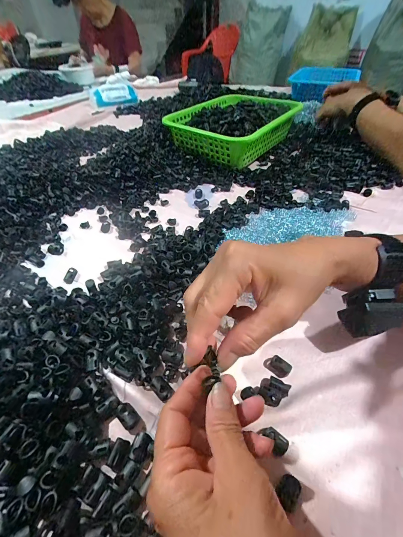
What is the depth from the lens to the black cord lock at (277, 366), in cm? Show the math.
Opposite edges: (267, 358), (288, 374)
Actual span across the view ≈ 2.6 cm
Span in pixels = sqrt((288 - 267)^2 + (374 - 358)^2) = 26 px
Focal length ≈ 270 px
Depth = focal length * actual span / span in pixels = 270 * 2.6 / 26 = 27.0 cm
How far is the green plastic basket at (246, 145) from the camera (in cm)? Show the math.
Opposite edges: (161, 121), (287, 135)
Actual span across the view ≈ 29.4 cm
Span in pixels = sqrt((287 - 161)^2 + (135 - 121)^2) = 127 px
Depth = focal length * actual span / span in pixels = 270 * 29.4 / 127 = 62.5 cm
